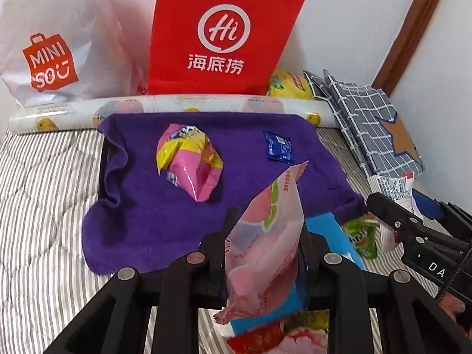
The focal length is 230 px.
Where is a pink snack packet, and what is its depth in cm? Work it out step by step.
Pixel: (260, 246)
Edge pixels: (227, 237), (297, 247)
Apparent size = √((297 - 227)² + (247 - 237)²) = 71 px
True size ≈ 2.9 cm
Depth = focal length · true size / apparent size = 230 · 2.9 / 71 = 9.4 cm
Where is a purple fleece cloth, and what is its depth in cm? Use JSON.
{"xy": [142, 222], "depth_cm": 22.4}
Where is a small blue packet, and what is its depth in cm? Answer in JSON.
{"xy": [279, 147], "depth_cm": 36.9}
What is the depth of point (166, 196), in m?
0.260
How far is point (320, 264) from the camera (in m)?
0.076
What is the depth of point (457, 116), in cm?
47.6
